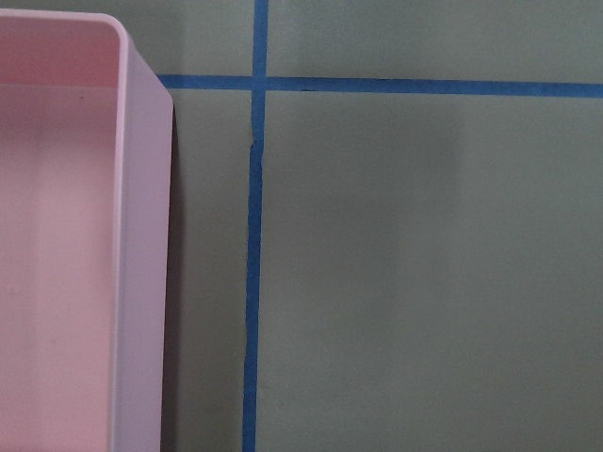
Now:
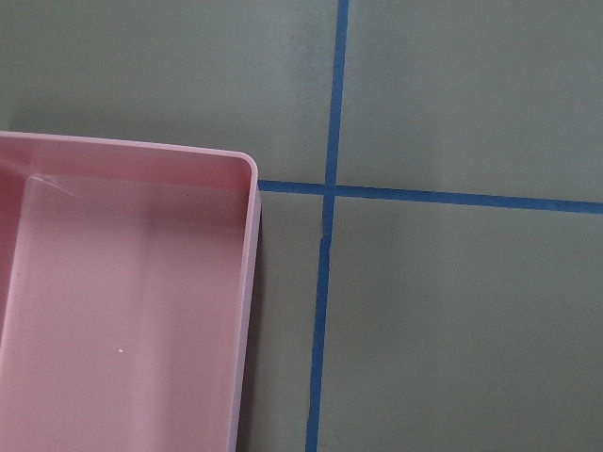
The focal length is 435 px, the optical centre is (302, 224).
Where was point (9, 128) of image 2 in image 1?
out of view
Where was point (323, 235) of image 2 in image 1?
[253, 141]
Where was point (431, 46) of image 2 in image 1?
out of view
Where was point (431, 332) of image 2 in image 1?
[388, 252]
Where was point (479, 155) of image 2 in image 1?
[445, 30]
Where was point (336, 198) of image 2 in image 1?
[268, 93]
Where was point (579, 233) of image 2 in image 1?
[570, 122]
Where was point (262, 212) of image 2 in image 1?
[175, 116]
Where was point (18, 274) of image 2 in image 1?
out of view
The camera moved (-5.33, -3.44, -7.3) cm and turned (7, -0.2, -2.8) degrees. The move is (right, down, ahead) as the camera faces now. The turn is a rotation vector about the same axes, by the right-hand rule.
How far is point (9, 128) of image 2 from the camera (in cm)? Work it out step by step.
Same point in image 1: out of view, so can't triangulate
Estimated depth ≈ 42.3 cm
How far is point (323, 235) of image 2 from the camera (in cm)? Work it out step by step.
Same point in image 1: (253, 141)
Lens distortion: small
Corrected for the turn = (253, 141) rotated by (-7, 0.2, 2.8) degrees = (258, 193)
Shift in x = 258 - 323 = -65 px
Pixels from centre = 258 - 302 = -44 px
Depth = (focal length × move right - pixels from centre × move ahead) / shift = (435 × (-5.33) - (-44) × (-7.3)) / (-65) = (-2318.55 - 321.2) / (-65) = -2639.75 / (-65) = 40.6 cm
